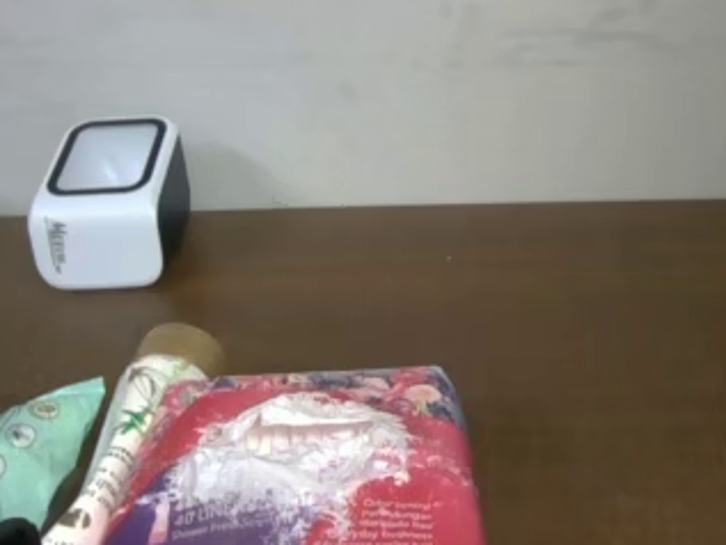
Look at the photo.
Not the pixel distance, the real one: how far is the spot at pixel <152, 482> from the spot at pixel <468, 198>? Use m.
0.418
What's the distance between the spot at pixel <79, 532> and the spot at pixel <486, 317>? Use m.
0.273
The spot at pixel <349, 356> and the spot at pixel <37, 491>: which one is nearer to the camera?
spot at pixel <37, 491>
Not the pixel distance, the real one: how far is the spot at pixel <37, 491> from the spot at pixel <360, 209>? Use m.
0.384
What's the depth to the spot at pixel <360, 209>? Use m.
0.638
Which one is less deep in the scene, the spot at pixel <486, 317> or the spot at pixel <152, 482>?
spot at pixel <152, 482>
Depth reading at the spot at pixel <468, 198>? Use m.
0.632
